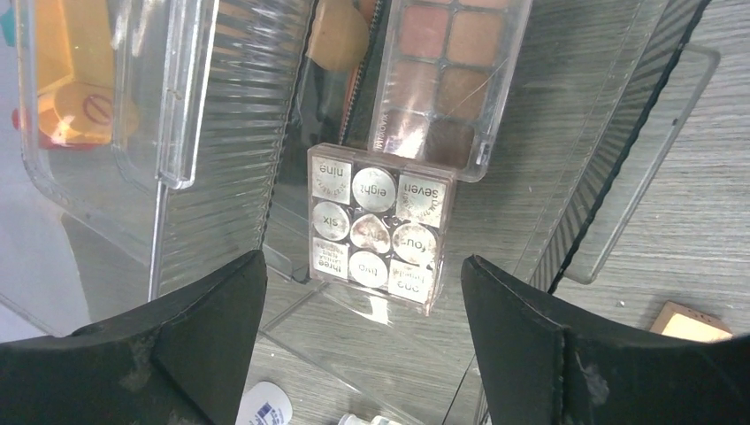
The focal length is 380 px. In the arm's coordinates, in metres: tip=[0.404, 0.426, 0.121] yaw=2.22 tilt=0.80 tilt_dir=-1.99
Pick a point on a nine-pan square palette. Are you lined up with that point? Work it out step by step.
Nine-pan square palette: at (376, 227)
Spot straight below the gripper: (386, 249)
Error right in the image: about -0.003 m
Error up in the image: about 0.010 m
Image right, in the arm's axes = (cos(yaw), sin(yaw)) = (cos(2.22), sin(2.22)) = (-0.605, 0.797)
Image up, in the arm's axes = (-sin(yaw), cos(yaw)) = (-0.797, -0.605)
Move = error right * image right + error up * image up = -0.003 * (-0.605, 0.797) + 0.010 * (-0.797, -0.605) = (-0.006, -0.008) m
Goal = tip + move = (0.404, 0.426) + (-0.006, -0.008) = (0.398, 0.418) m
Length of the move = sqrt((-0.006)^2 + (-0.008)^2) = 0.010 m
Lined up (within 0.02 m)? 0.010 < 0.02, so yes
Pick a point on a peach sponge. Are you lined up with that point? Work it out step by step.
Peach sponge: at (340, 35)
Spot straight below the gripper: (386, 249)
Error right in the image: about -0.032 m
Error up in the image: about 0.096 m
Image right, in the arm's axes = (cos(yaw), sin(yaw)) = (cos(2.22), sin(2.22)) = (-0.605, 0.797)
Image up, in the arm's axes = (-sin(yaw), cos(yaw)) = (-0.797, -0.605)
Move = error right * image right + error up * image up = -0.032 * (-0.605, 0.797) + 0.096 * (-0.797, -0.605) = (-0.057, -0.084) m
Goal = tip + move = (0.404, 0.426) + (-0.057, -0.084) = (0.347, 0.342) m
Length of the move = sqrt((-0.057)^2 + (-0.084)^2) = 0.102 m
Lined up (within 0.02 m)? 0.102 >= 0.02, so no
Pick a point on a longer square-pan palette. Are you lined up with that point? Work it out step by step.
Longer square-pan palette: at (447, 72)
Spot straight below the gripper: (386, 249)
Error right in the image: about 0.022 m
Error up in the image: about 0.075 m
Image right, in the arm's axes = (cos(yaw), sin(yaw)) = (cos(2.22), sin(2.22)) = (-0.605, 0.797)
Image up, in the arm's axes = (-sin(yaw), cos(yaw)) = (-0.797, -0.605)
Move = error right * image right + error up * image up = 0.022 * (-0.605, 0.797) + 0.075 * (-0.797, -0.605) = (-0.073, -0.028) m
Goal = tip + move = (0.404, 0.426) + (-0.073, -0.028) = (0.331, 0.398) m
Length of the move = sqrt((-0.073)^2 + (-0.028)^2) = 0.078 m
Lined up (within 0.02 m)? 0.078 >= 0.02, so no
